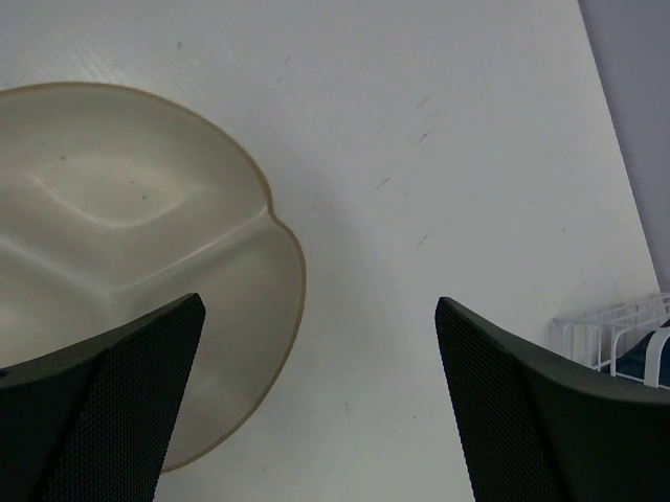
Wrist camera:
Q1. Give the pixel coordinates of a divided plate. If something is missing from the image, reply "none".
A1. column 115, row 209

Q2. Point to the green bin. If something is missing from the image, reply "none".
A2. none

